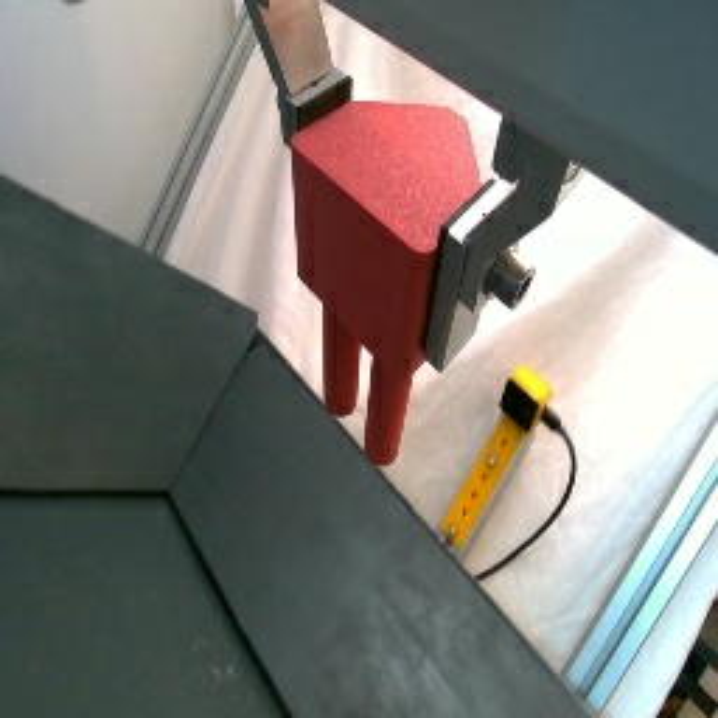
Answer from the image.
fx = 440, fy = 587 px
Camera-to-spot at <40, 436> range (mm)? Roughly is fine. -> 390 mm.
Camera-to-spot at <691, 326> range (mm)? Roughly is fine. -> 488 mm.
Camera-to-spot at <565, 351> range (mm)? Roughly is fine. -> 536 mm.
Camera-to-spot at <197, 677> range (mm)? Roughly is fine. -> 364 mm.
Camera-to-spot at <262, 239> range (mm)? Roughly is fine. -> 802 mm.
Camera-to-spot at <158, 385> range (mm)? Roughly is fine. -> 503 mm.
Tell me the distance between the camera and the spot at <685, 259>. I need it in mm. Roughly is fine. -> 499 mm.
Work out how far the spot at <262, 239> is from the spot at <40, 436>. I need it in mm. Roughly is fine. -> 480 mm.
